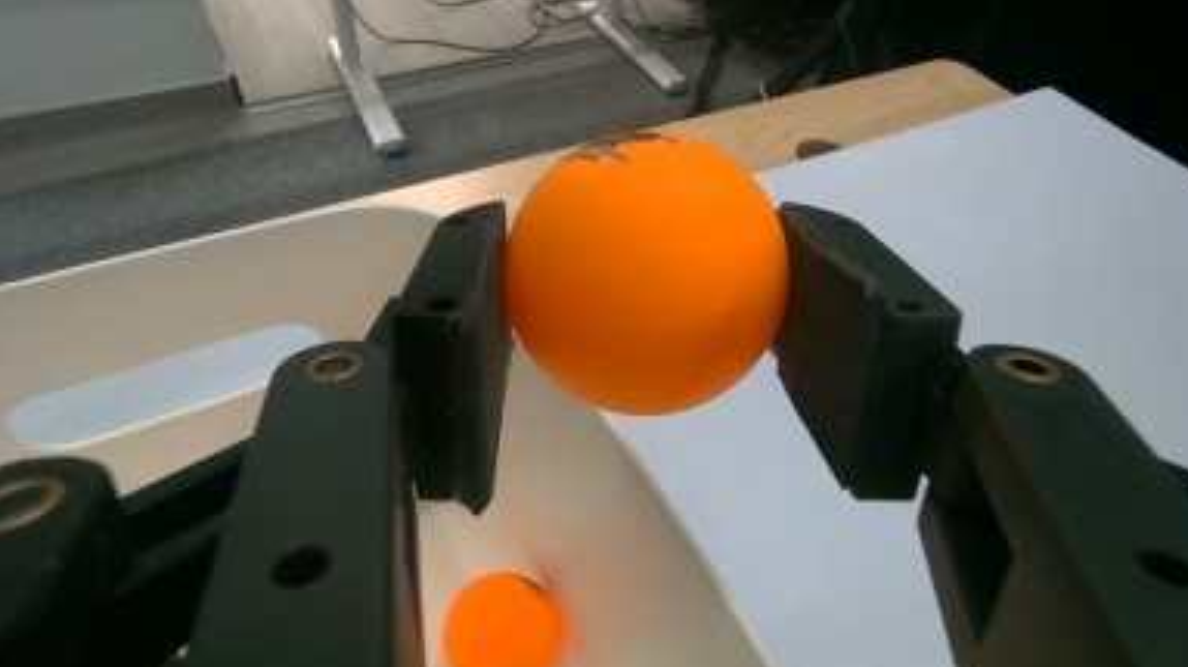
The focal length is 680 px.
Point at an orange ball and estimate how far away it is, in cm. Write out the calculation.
Pixel: (504, 618)
Endpoints: (445, 631), (562, 631)
Size in the image = 562 − 445 = 117 px
Real size ≈ 4.0 cm
Distance = focal length × real size / size in the image = 680 × 4.0 / 117 = 23.2 cm
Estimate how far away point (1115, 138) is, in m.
0.56
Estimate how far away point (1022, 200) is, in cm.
48.8
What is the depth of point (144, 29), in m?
1.40
